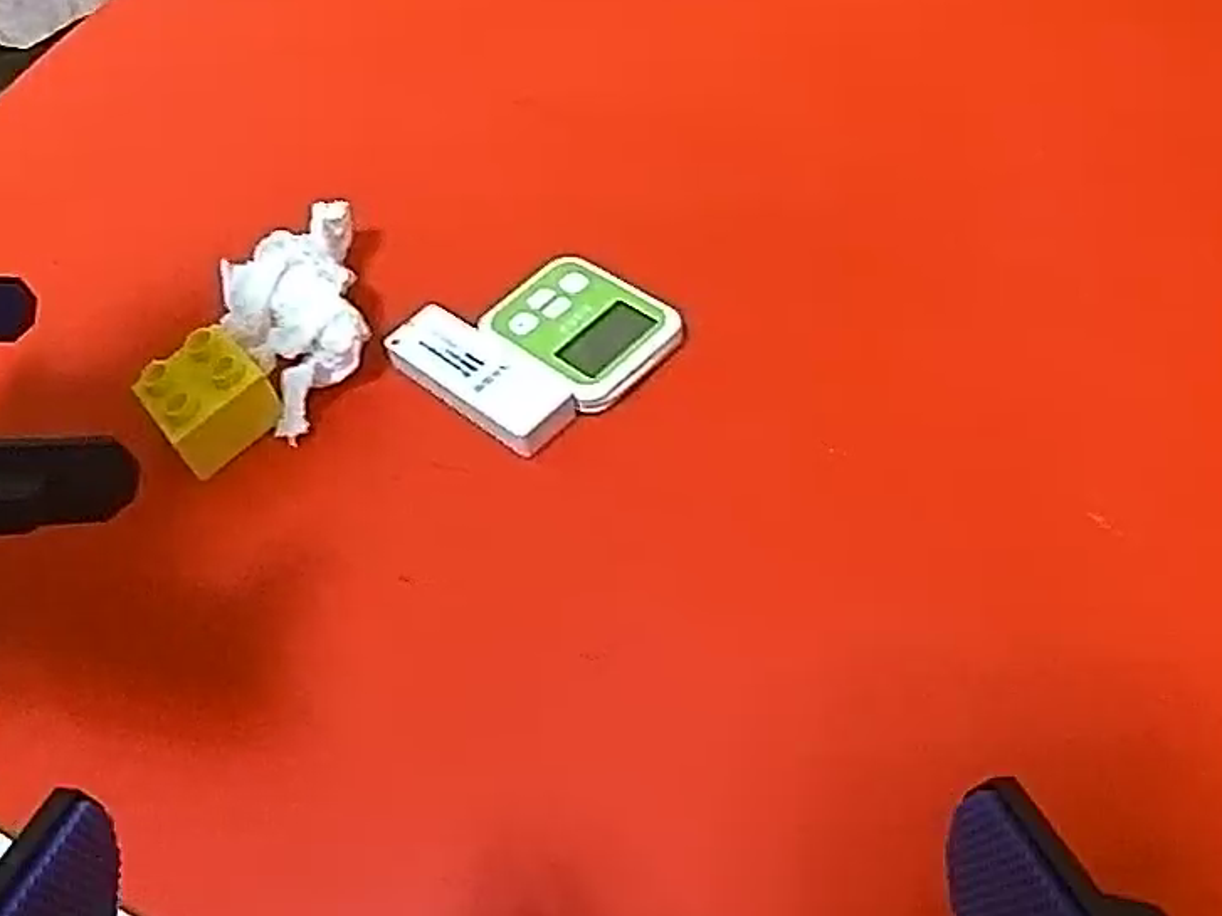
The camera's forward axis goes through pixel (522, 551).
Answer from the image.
**Question:** Locate the crumpled white tissue in 3D relative to the camera. Output x, y, z in centimetres, where the axes are x right, y up, z backward.
**Answer:** [-6.9, 6.3, -29.1]

